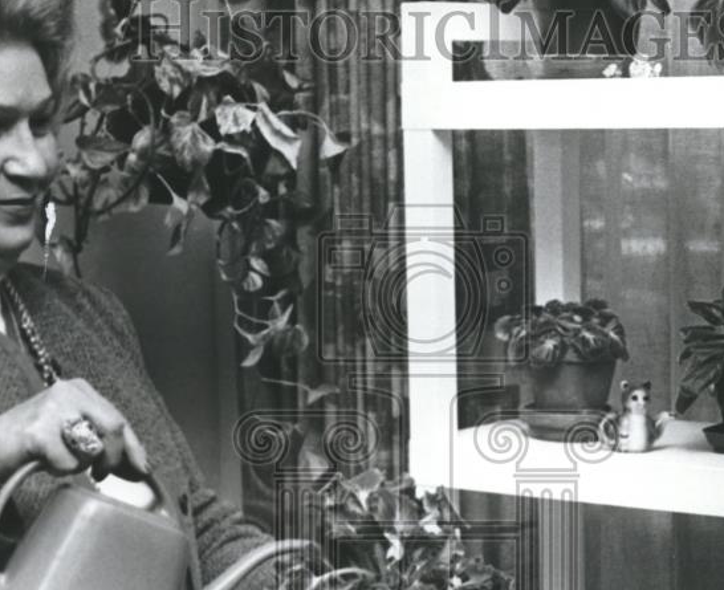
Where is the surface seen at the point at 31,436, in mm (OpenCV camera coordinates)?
(-316, 136, 1654)

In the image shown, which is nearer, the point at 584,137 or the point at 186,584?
the point at 186,584

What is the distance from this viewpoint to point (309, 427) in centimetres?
234

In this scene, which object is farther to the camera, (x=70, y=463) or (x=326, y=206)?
(x=326, y=206)

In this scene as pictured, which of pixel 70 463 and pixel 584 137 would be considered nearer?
pixel 70 463

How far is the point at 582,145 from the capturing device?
2365 mm

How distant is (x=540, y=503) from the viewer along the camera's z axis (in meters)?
2.45

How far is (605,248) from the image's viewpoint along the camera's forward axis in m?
2.36

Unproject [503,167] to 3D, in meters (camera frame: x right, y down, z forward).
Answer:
(0.20, -0.18, 2.42)

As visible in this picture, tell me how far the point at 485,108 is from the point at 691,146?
0.37m

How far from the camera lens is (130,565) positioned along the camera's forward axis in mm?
1647

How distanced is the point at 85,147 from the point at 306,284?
52 centimetres

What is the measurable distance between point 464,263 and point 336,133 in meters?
0.26

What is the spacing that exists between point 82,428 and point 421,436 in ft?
1.97

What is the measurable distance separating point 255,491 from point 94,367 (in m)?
0.45

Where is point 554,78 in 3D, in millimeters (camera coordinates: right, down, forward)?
(236, -264, 2099)

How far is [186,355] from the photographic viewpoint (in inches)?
86.3

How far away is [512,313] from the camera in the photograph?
7.88 feet

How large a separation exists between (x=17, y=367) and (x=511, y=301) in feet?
2.84

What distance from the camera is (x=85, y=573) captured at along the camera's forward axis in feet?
5.32

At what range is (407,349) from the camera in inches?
89.5
